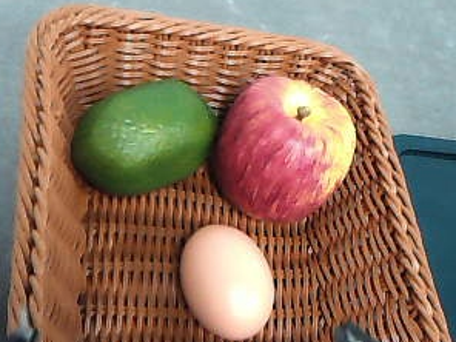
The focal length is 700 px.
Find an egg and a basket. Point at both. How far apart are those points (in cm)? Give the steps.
Egg: at (225, 273), depth ≈ 32.9 cm
Basket: at (96, 256), depth ≈ 35.4 cm
Difference in the image plane ≈ 6.5 cm
Depth difference = 35.4 - 32.9 = 2.5 cm
Straight-line distance = √(difference in the image plane² + depth difference²) = √(6.5² + 2.5²) = 7.0 cm
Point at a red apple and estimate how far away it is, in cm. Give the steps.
Pixel: (284, 153)
Edge pixels: (251, 214), (315, 86)
Size in pixels = √((315 - 251)² + (214 - 86)²) = 143 px
Real size ≈ 7.6 cm
Distance = focal length · real size / size in pixels = 700 · 7.6 / 143 = 37.2 cm
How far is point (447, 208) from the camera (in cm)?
45.1
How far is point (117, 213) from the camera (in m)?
0.372
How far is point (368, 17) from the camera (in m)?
0.547
